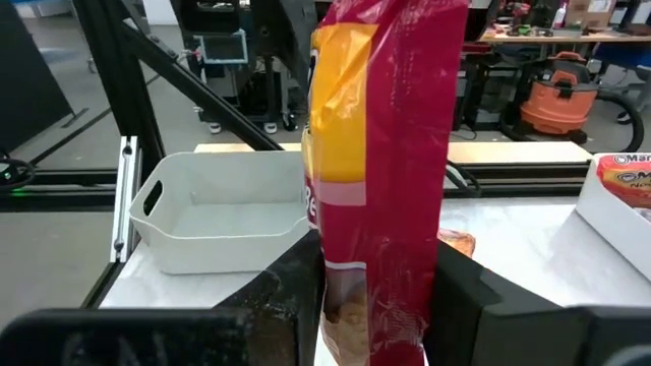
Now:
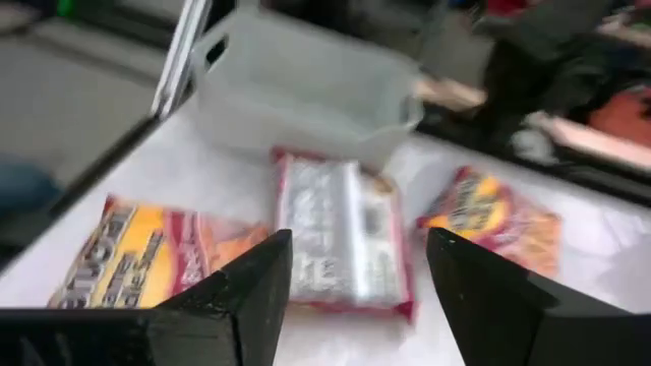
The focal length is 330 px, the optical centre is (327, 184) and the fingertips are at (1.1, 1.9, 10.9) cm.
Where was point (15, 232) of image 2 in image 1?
out of view
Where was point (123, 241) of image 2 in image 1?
out of view
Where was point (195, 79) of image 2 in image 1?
[138, 230]
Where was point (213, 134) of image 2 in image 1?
[167, 265]
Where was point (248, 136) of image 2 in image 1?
[196, 258]
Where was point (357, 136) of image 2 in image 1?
[280, 232]
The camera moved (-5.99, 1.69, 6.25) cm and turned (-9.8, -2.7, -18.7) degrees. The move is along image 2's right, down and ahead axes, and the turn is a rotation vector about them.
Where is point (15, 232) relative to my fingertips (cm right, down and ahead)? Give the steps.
Same point in image 1: out of view, so can't triangulate
Estimated depth ≈ 21.1 cm
Right of the camera ≈ -20.2 cm
Down from the camera ≈ 3.1 cm
Offset = (right, down, depth) - fingertips = (-20.2, 3.1, 21.1) - (1.1, 1.9, 10.9) = (-21.3, 1.2, 10.2) cm
Between the fingers? no
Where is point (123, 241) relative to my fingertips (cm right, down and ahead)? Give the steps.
Same point in image 1: out of view, so can't triangulate
Estimated depth ≈ 18.1 cm
Right of the camera = (x - centre x) * depth / focal length = (123 - 327) * 18.1 / 330 = -11.2 cm
Down from the camera = (y - centre y) * depth / focal length = (241 - 184) * 18.1 / 330 = 3.1 cm
Offset = (right, down, depth) - fingertips = (-11.2, 3.1, 18.1) - (1.1, 1.9, 10.9) = (-12.3, 1.2, 7.2) cm
Between the fingers? no
